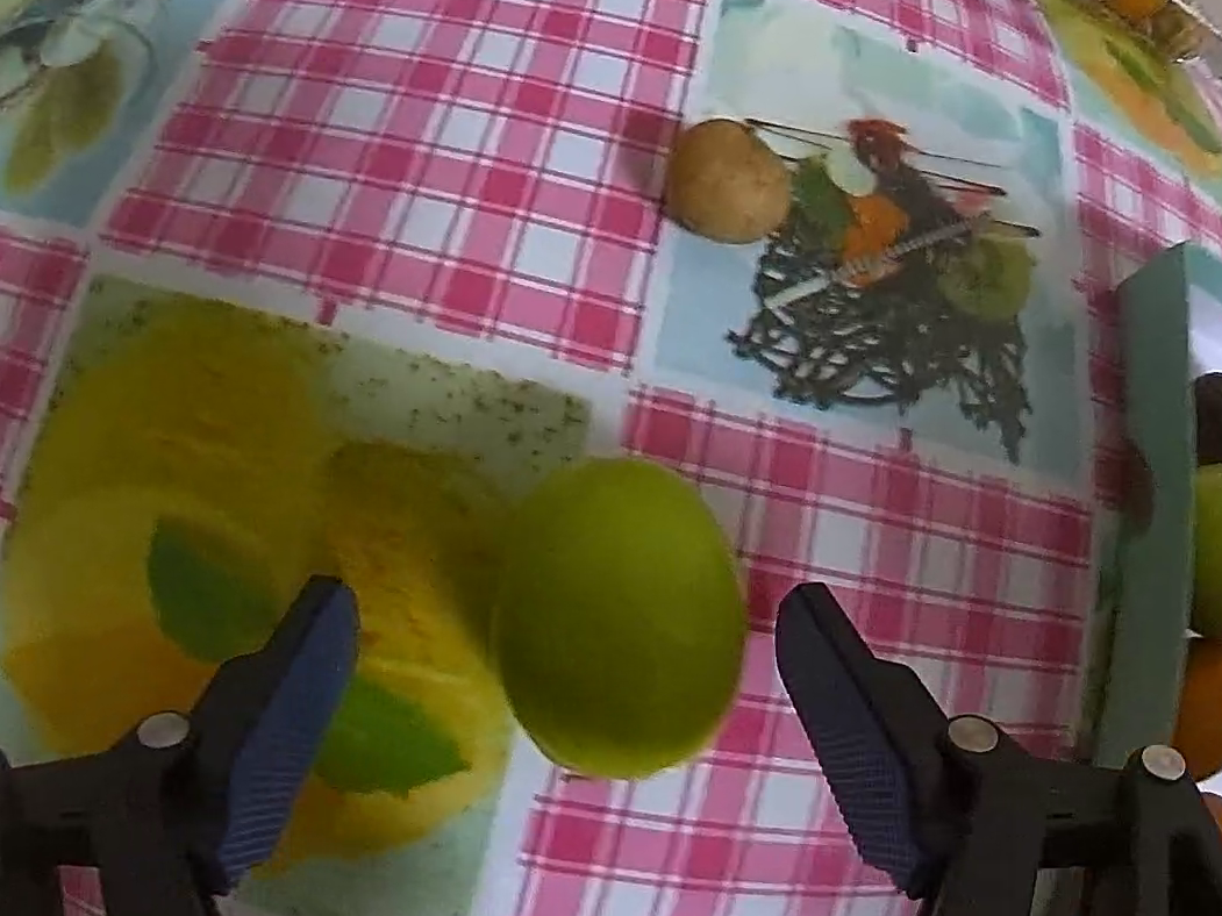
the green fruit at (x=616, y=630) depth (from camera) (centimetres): 8.7
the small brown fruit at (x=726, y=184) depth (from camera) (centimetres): 12.5
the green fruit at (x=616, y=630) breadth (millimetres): 34
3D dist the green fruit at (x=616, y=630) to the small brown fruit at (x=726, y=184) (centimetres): 8.2
